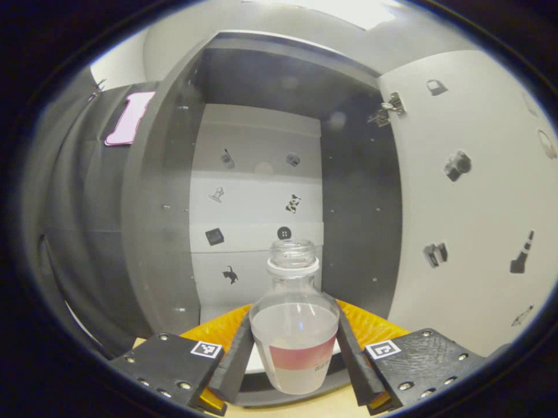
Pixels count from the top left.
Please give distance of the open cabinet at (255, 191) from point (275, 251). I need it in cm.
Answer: 39.2 cm
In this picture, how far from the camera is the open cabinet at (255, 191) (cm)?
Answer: 48.3 cm
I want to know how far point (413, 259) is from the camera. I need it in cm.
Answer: 23.9 cm
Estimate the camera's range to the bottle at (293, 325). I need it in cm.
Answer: 8.8 cm
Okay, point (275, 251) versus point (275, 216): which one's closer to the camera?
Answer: Point (275, 251)
